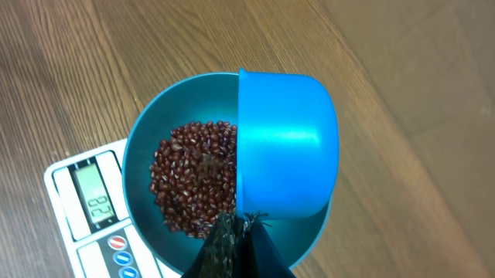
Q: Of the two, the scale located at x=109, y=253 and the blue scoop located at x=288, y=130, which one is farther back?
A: The scale
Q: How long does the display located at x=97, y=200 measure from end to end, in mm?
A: 52 mm
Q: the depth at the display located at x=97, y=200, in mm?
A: 229 mm
